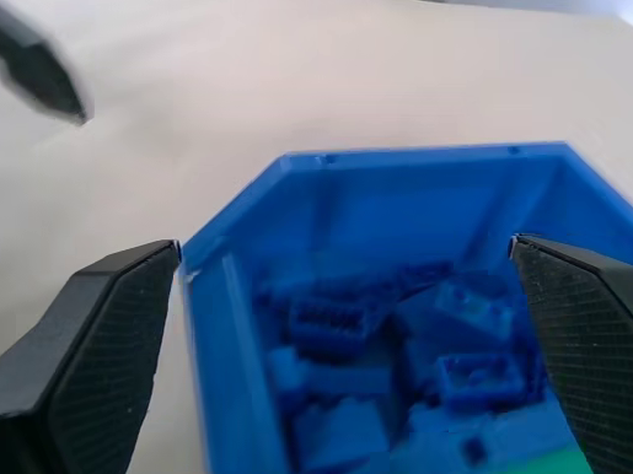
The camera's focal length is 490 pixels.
The estimated depth of pixel (x=579, y=419) from the camera is 7.8 cm.
The distance from the camera to pixel (x=349, y=413) comes out to 18.2 cm.
The z-distance from the camera to pixel (x=486, y=445) is 12.0 cm.
In camera coordinates, pixel (x=112, y=383) has a depth of 7.0 cm.
The actual distance between pixel (x=489, y=351) and pixel (x=349, y=413) is close to 6.9 cm.
The depth of pixel (x=632, y=232) is 19.2 cm.
The 3D distance between pixel (x=66, y=112) and pixel (x=579, y=419) comes to 20.3 cm.
Pixel (x=66, y=112) sits 19.6 cm from the camera.
